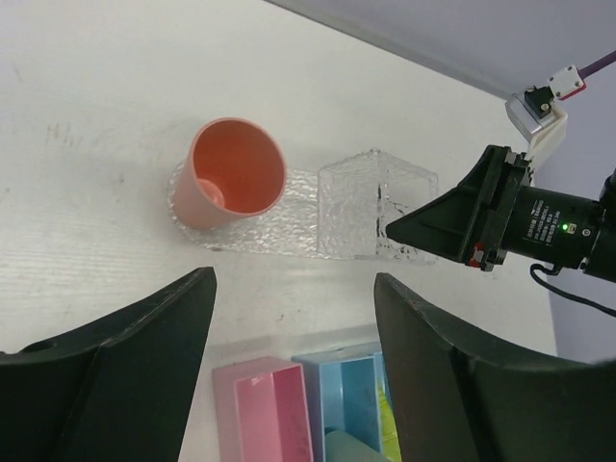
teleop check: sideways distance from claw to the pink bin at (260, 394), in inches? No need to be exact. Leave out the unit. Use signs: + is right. -2
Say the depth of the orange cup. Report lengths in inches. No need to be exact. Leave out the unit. 16
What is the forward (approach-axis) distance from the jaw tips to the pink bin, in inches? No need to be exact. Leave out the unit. 2
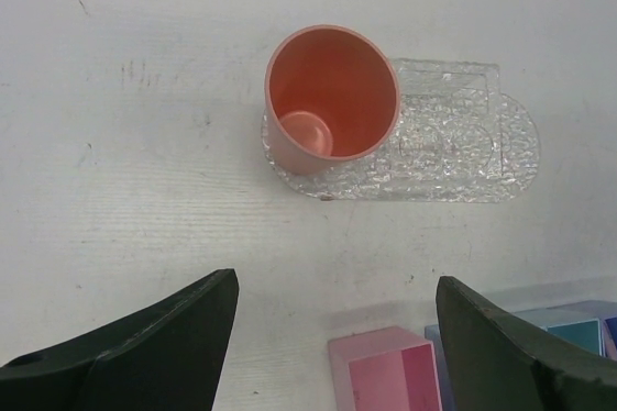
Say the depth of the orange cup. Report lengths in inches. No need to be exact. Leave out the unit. 14
